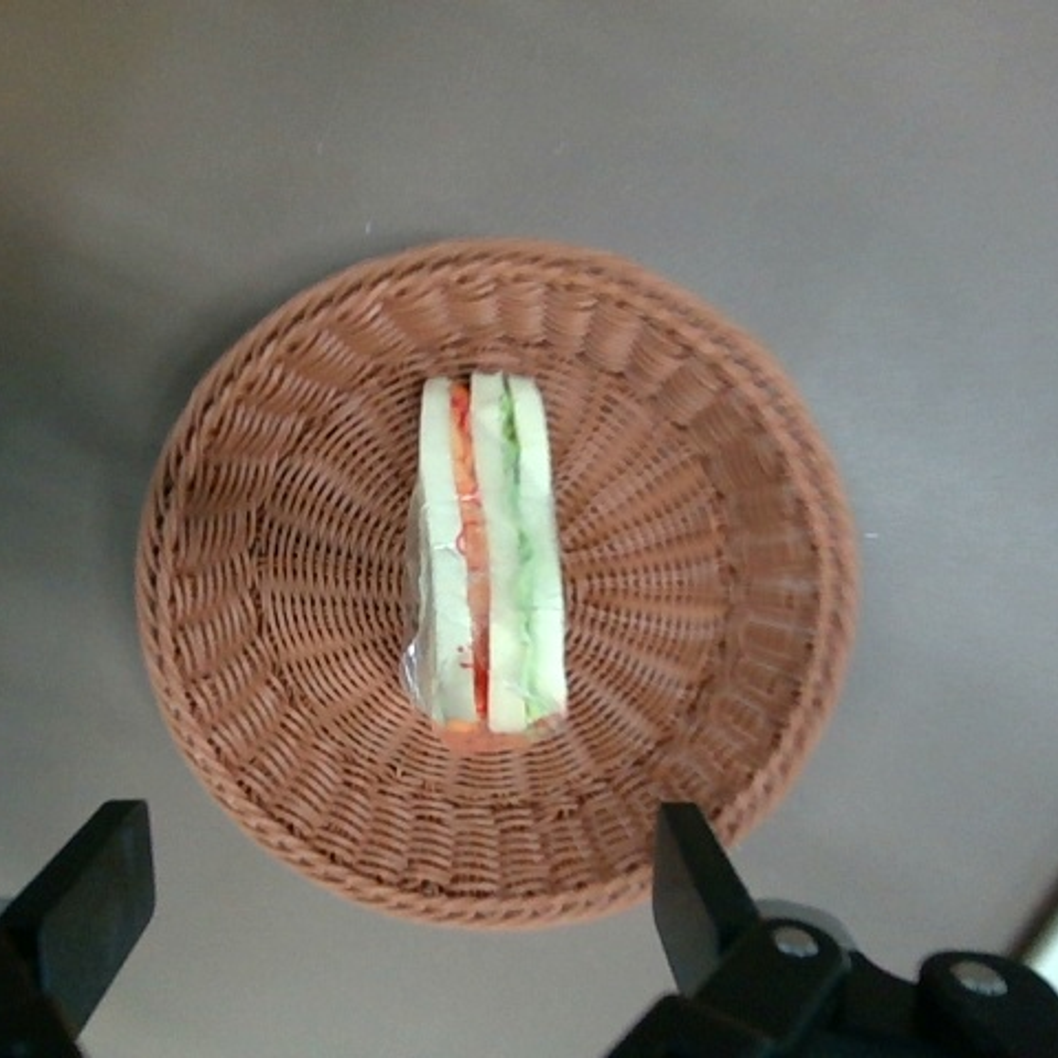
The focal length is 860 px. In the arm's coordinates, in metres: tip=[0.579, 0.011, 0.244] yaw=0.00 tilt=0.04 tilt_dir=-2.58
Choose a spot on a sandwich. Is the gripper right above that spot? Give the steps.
Sandwich: pixel (488, 554)
Going straight down, the gripper lands at: (447, 622)
Offset right in the image ~ 0.014 m
Offset up in the image ~ 0.020 m
Image right, in the arm's axes = (cos(yaw), sin(yaw)) = (cos(0.00), sin(0.00)) = (1.000, 0.000)
Image up, in the arm's axes = (-sin(yaw), cos(yaw)) = (0.000, 1.000)
Move = offset right * image right + offset up * image up = 0.014 * (1.000, 0.000) + 0.020 * (0.000, 1.000) = (0.014, 0.020) m
New position = tip + move = (0.579, 0.011) + (0.014, 0.020) = (0.593, 0.031) m
Distance to move = sqrt(0.014**2 + 0.020**2) = 0.024 m
Lined up (within 0.02 m)? 0.024 >= 0.02, so no
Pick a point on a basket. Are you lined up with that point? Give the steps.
Basket: pixel (236, 664)
Going straight down, the gripper lands at: (447, 622)
Offset right in the image ~ -0.101 m
Offset up in the image ~ -0.045 m
Image right, in the arm's axes = (cos(yaw), sin(yaw)) = (cos(0.00), sin(0.00)) = (1.000, 0.000)
Image up, in the arm's axes = (-sin(yaw), cos(yaw)) = (0.000, 1.000)
Move = offset right * image right + offset up * image up = -0.101 * (1.000, 0.000) + (-0.045) * (0.000, 1.000) = (-0.101, -0.045) m
New position = tip + move = (0.579, 0.011) + (-0.101, -0.045) = (0.478, -0.034) m
Distance to move = sqrt((-0.101)**2 + (-0.045)**2) = 0.111 m
Lined up (within 0.02 m)? 0.111 >= 0.02, so no
